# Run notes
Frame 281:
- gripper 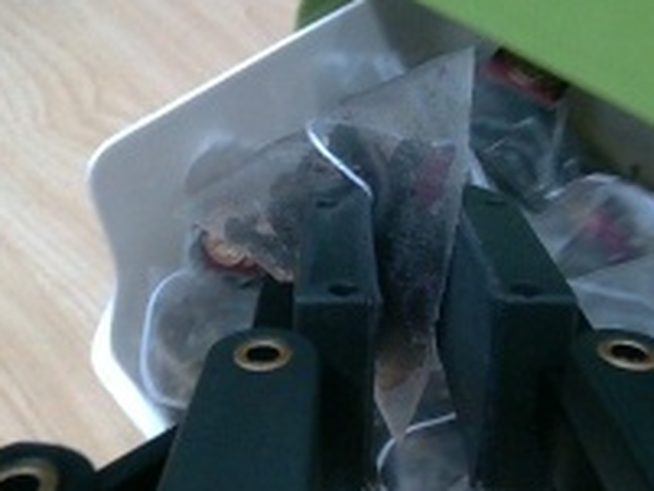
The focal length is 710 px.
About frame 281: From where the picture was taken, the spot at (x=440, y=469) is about 142 mm away.
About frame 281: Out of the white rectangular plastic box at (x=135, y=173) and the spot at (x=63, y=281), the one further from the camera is the spot at (x=63, y=281).
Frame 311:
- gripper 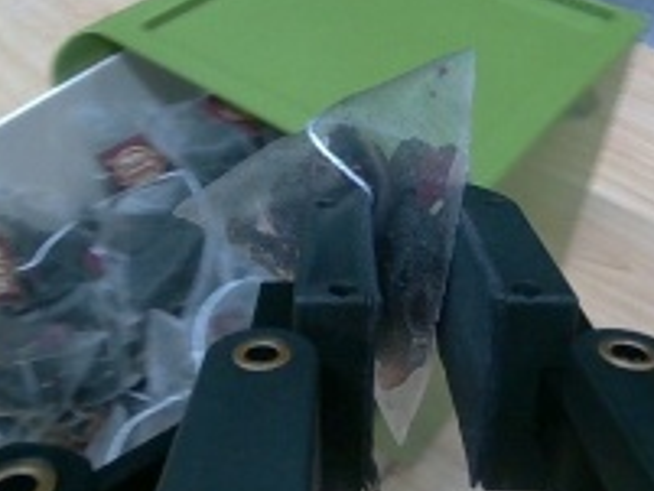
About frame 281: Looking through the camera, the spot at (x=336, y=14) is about 197 mm away.
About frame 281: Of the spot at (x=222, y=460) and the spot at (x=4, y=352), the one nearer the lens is the spot at (x=222, y=460).
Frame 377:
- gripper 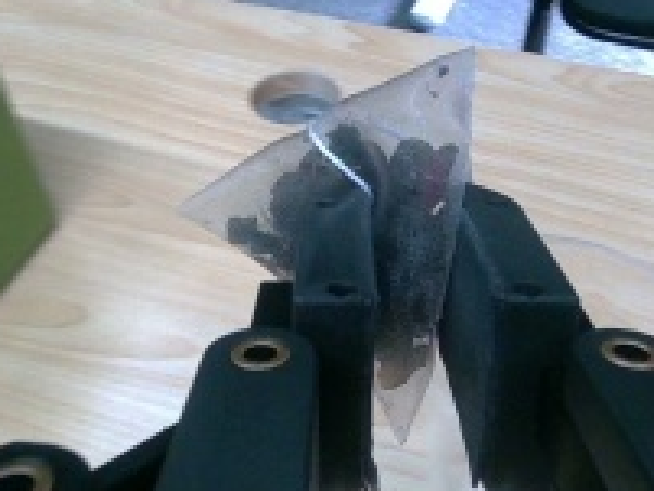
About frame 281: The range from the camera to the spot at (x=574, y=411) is 70 mm.
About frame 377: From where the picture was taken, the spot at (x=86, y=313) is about 289 mm away.
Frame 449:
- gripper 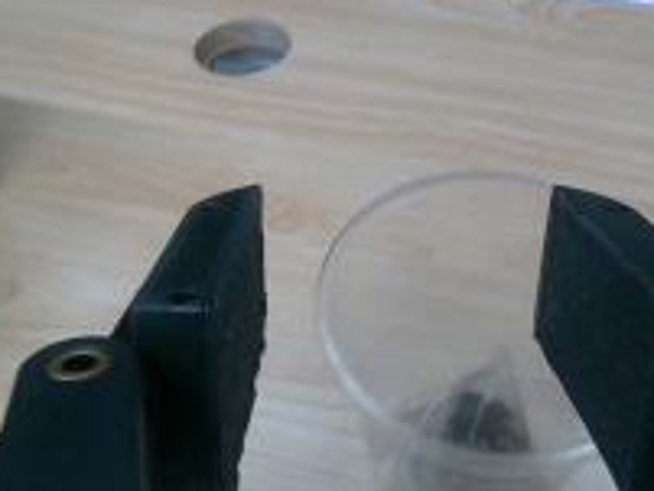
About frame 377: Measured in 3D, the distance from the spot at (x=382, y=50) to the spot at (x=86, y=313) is 232 mm.
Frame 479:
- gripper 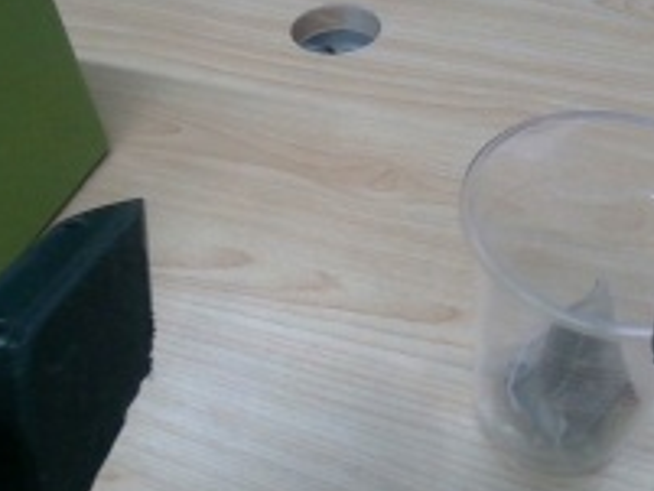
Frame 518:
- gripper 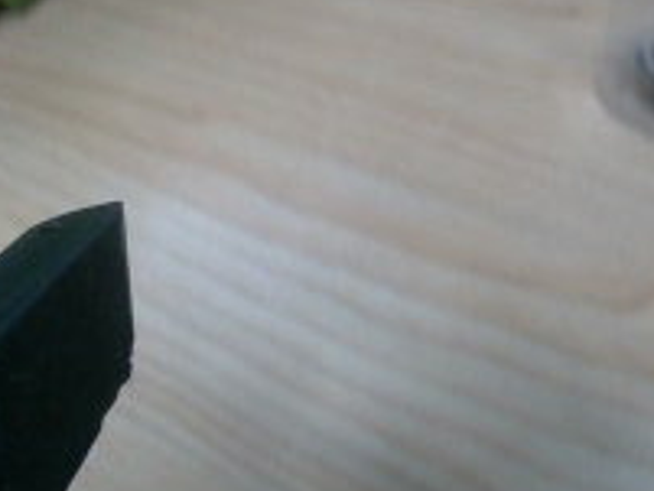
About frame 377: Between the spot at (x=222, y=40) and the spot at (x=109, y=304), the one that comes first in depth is the spot at (x=109, y=304).
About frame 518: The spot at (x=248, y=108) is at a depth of 211 mm.
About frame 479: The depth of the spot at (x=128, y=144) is 334 mm.
